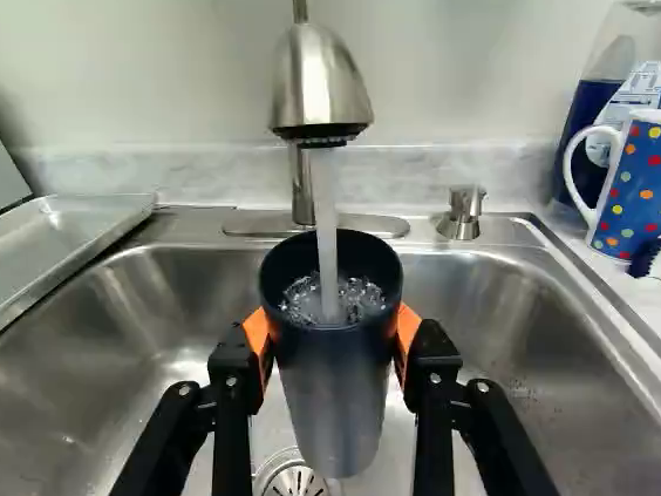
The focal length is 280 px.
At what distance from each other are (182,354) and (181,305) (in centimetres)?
8.4

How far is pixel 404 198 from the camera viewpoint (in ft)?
1.420

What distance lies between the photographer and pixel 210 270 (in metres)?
0.374

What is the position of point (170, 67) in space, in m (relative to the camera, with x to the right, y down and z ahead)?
(-0.223, -0.251, 0.398)

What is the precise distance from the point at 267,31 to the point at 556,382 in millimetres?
519

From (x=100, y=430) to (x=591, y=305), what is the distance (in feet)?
1.821

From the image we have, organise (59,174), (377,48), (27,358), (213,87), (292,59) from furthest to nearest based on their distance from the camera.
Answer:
1. (59,174)
2. (213,87)
3. (377,48)
4. (27,358)
5. (292,59)

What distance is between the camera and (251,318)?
0.501 ft

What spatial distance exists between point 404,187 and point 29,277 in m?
0.488

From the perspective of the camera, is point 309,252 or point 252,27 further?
point 252,27

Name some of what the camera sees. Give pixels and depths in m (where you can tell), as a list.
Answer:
- faucet [317, 83]: 0.125 m
- dark cup [339, 407]
- soap pump [462, 212]: 0.340 m
- clear bottle [636, 55]
- polka-dot mug [651, 185]: 0.262 m

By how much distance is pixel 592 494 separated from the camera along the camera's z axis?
0.211 m

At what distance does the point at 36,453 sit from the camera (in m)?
0.251

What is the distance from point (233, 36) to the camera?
0.372 metres

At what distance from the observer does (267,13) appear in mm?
357

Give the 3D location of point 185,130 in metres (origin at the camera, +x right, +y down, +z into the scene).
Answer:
(-0.225, -0.181, 0.441)

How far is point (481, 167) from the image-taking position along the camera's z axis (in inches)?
15.77

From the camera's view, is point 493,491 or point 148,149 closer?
point 493,491
